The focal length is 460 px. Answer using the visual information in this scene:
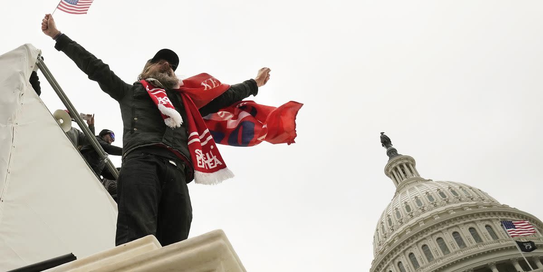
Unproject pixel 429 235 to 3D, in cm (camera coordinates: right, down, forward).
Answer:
(1734, 1099, 5075)

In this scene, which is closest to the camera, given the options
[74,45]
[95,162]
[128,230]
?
[128,230]

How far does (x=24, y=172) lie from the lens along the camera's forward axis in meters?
3.00

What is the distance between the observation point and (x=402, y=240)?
51.8 meters

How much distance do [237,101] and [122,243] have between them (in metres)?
1.74

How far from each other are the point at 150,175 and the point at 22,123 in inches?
63.2

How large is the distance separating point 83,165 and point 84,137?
79cm

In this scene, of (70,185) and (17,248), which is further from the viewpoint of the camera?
(70,185)

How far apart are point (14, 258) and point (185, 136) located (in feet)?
3.86

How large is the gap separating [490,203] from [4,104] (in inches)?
2307

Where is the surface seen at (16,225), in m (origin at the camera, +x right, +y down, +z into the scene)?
(-1.50, 0.52, 2.72)

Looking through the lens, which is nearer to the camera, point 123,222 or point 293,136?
point 123,222

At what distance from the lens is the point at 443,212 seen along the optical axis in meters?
51.8

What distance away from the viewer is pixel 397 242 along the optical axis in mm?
52156

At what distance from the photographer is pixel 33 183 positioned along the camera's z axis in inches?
119

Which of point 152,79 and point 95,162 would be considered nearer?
point 152,79

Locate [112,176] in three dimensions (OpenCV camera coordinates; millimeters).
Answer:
(-1691, 432, 4922)

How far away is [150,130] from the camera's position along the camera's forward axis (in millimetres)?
2432

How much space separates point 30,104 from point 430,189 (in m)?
59.5

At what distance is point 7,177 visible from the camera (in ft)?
8.22

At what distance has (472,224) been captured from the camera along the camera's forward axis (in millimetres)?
50750

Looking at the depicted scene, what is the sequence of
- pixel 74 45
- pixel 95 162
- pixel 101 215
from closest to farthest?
pixel 74 45 → pixel 101 215 → pixel 95 162

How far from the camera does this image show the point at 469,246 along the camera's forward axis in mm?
47875
